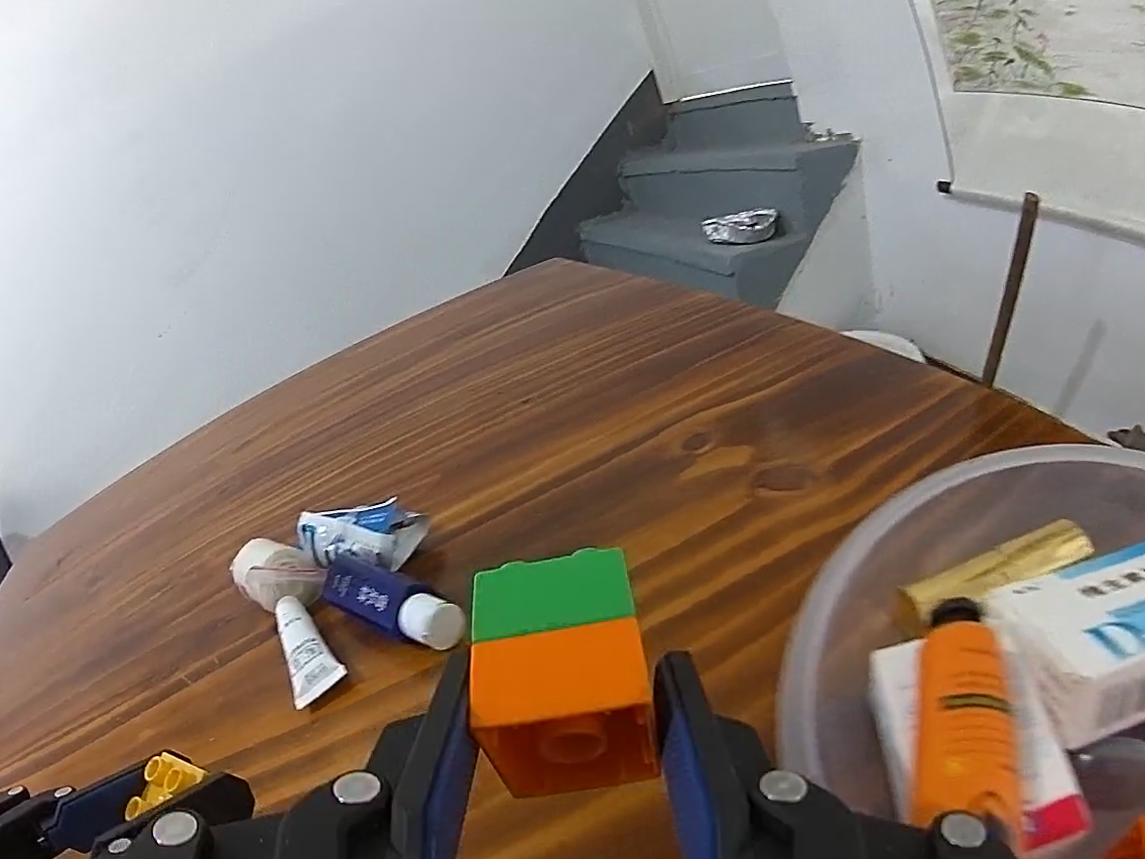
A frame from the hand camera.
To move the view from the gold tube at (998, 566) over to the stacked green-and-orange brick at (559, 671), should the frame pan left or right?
left
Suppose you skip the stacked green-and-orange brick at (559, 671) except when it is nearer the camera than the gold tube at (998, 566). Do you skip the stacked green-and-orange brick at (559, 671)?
no
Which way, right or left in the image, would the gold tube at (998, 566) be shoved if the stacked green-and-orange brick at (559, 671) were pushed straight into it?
right
